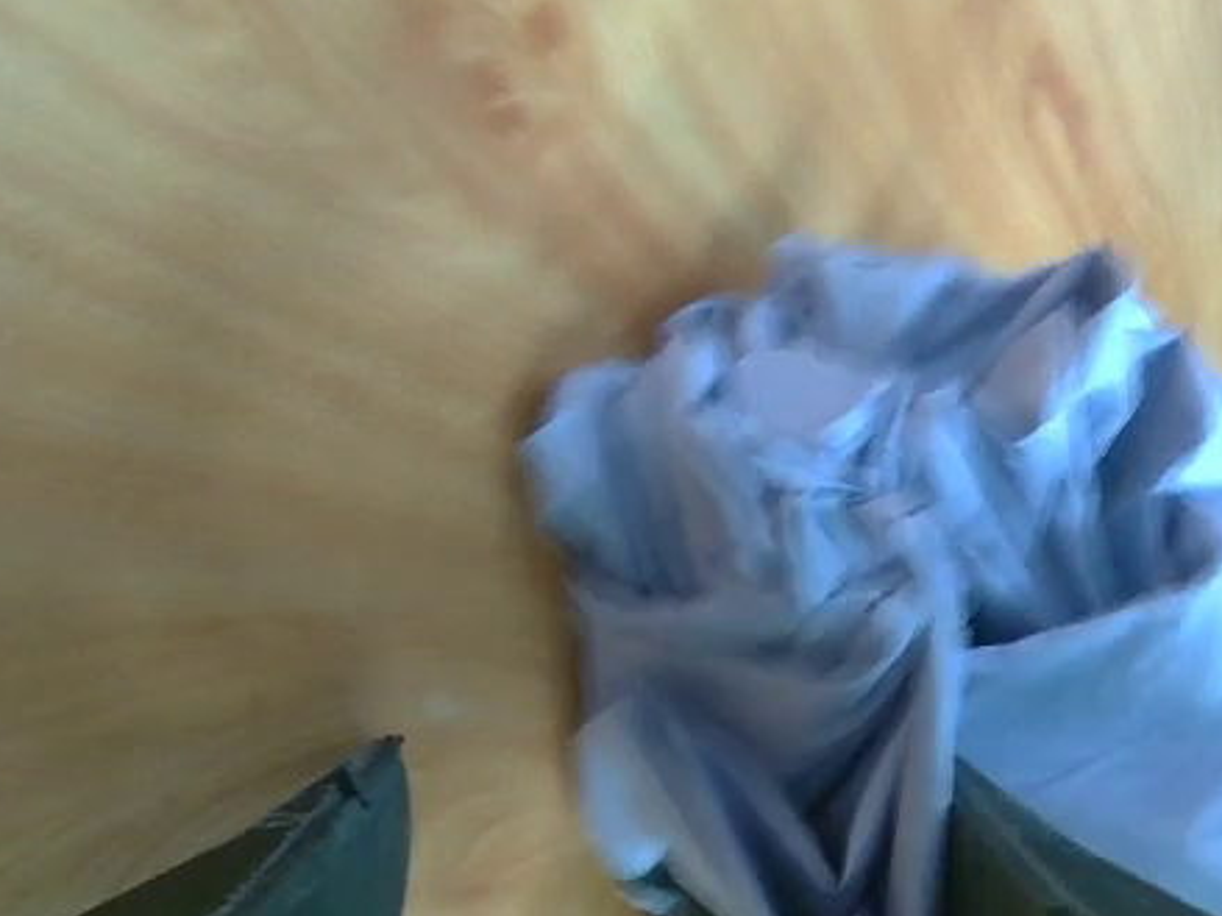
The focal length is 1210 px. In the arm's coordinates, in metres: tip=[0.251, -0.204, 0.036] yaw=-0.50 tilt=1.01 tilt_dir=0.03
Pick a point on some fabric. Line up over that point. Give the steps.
Fabric: pixel (911, 502)
Spot straight below the gripper: (470, 690)
Offset right in the picture ≈ 0.028 m
Offset up in the picture ≈ 0.029 m
Picture right, in the arm's axes = (cos(yaw), sin(yaw)) = (cos(-0.50), sin(-0.50)) = (0.878, -0.479)
Picture up, in the arm's axes = (-sin(yaw), cos(yaw)) = (0.479, 0.878)
Move = offset right · picture right + offset up · picture up = 0.028 · (0.878, -0.479) + 0.029 · (0.479, 0.878) = (0.038, 0.012) m
Target = tip + move = (0.251, -0.204) + (0.038, 0.012) = (0.289, -0.192) m
Length of the move = √(0.038² + 0.012²) = 0.040 m
Lined up before moving (within 0.02 m)? 0.040 ≥ 0.02, so no
